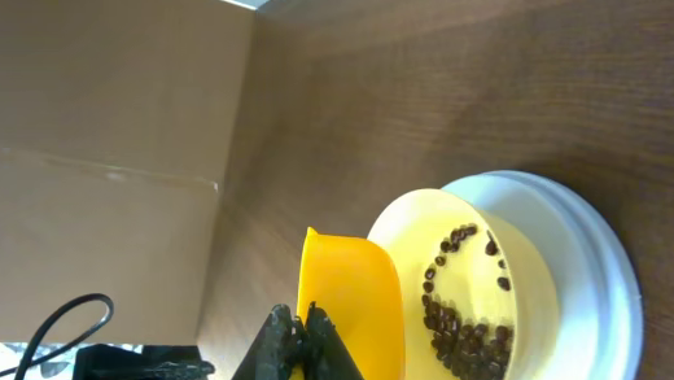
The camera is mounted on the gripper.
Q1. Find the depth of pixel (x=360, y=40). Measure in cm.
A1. The depth is 49.1 cm.

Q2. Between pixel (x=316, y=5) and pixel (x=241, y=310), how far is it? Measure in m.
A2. approx 0.522 m

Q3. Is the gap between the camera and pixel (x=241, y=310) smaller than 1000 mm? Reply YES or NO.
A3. YES

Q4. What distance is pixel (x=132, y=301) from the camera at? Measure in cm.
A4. 94.8 cm or so.

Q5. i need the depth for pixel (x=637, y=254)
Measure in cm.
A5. Estimated at 22.0 cm.

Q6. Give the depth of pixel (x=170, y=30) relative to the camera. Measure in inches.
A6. Looks like 33.8 in.

